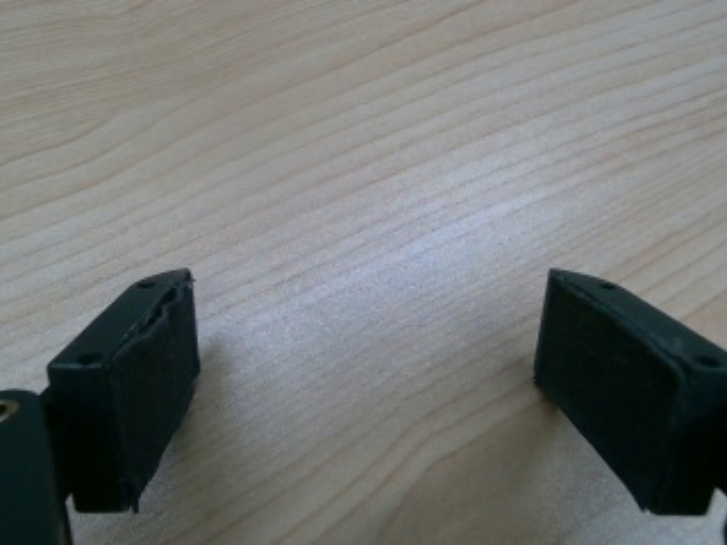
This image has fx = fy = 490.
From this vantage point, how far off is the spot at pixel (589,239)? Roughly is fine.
The spot at pixel (589,239) sits about 13 centimeters away.

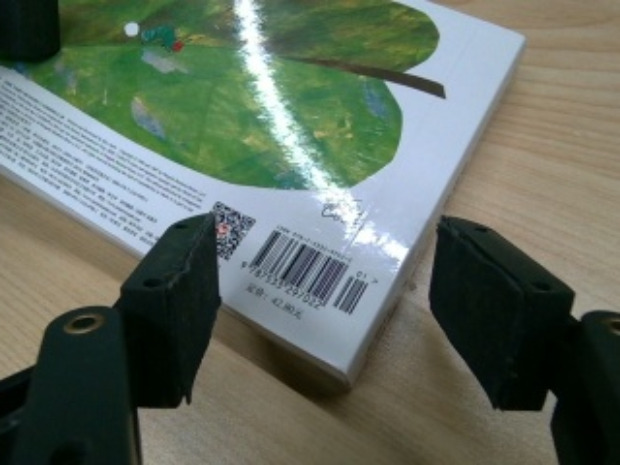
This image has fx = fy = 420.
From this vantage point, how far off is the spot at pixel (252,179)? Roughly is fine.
The spot at pixel (252,179) sits about 13 centimeters away.

